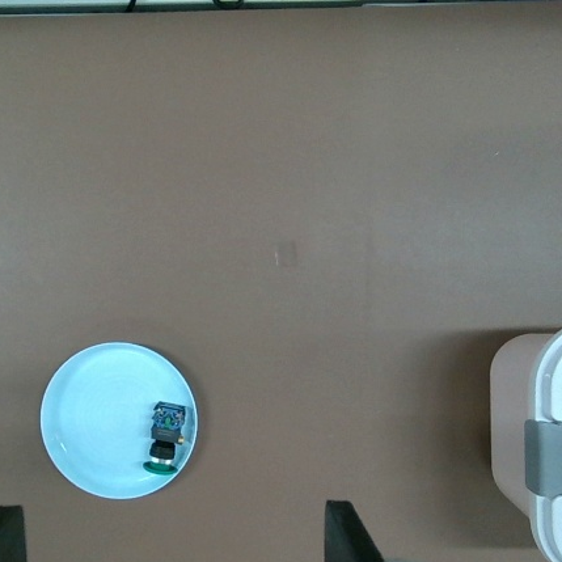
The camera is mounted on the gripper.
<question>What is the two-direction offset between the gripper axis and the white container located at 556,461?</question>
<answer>right: 310 mm, then down: 85 mm</answer>
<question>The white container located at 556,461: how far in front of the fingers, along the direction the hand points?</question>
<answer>267 mm</answer>
